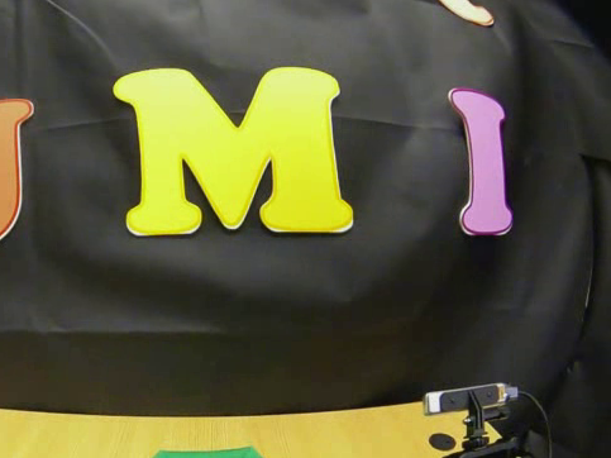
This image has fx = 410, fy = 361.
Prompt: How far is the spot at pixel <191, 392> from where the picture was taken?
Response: Approx. 0.600 m

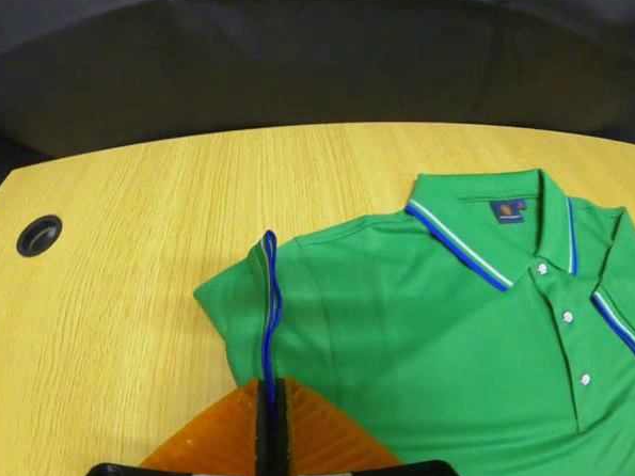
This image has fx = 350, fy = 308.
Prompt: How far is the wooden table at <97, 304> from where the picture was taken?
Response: Approx. 0.200 m

